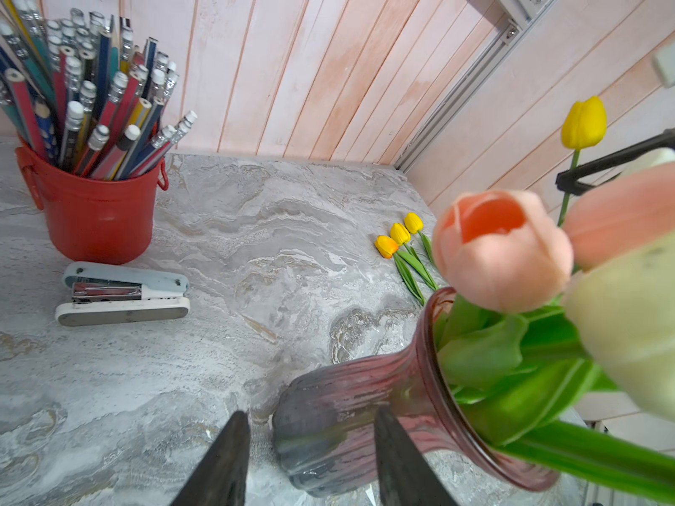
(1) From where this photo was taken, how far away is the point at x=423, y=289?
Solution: Around 0.550 meters.
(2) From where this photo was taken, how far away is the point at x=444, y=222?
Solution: Around 0.086 meters.
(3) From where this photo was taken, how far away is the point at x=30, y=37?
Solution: Around 0.168 meters.
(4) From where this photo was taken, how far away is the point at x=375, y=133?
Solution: Around 0.678 meters.
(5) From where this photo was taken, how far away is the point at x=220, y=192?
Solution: Around 0.409 meters.
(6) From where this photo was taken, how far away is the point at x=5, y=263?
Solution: Around 0.227 meters.
